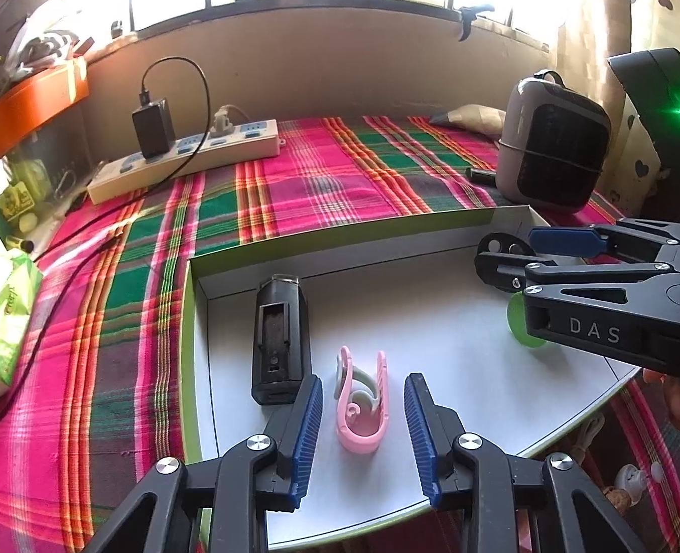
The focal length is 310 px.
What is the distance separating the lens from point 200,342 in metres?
0.15

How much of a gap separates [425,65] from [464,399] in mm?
550

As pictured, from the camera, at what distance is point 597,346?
0.07m

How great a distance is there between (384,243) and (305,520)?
15.7 centimetres

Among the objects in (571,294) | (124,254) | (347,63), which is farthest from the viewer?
(347,63)

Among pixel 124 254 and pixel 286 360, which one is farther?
pixel 124 254

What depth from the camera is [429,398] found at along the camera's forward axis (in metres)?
0.09

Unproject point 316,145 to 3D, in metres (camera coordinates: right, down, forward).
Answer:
(-0.030, -0.159, 0.354)

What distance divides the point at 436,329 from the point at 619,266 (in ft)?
0.34

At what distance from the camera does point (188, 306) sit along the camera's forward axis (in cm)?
14.0

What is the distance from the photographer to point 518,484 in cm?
5.5

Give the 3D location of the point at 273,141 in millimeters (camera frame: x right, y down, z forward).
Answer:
(-76, -152, 320)

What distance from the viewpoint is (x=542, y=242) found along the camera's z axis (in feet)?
0.57

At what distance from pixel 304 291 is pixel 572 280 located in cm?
14.3

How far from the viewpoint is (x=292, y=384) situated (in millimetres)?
124

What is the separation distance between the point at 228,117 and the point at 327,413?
39.0 centimetres

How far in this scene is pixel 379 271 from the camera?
19.4 centimetres

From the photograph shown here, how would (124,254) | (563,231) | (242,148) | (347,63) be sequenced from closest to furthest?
(563,231)
(124,254)
(242,148)
(347,63)

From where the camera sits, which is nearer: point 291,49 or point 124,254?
point 124,254

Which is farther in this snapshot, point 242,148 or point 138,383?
point 242,148

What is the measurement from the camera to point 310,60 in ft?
1.38

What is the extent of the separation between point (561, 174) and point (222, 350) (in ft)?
1.03

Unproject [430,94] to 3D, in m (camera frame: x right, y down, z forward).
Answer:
(0.161, -0.344, 0.490)
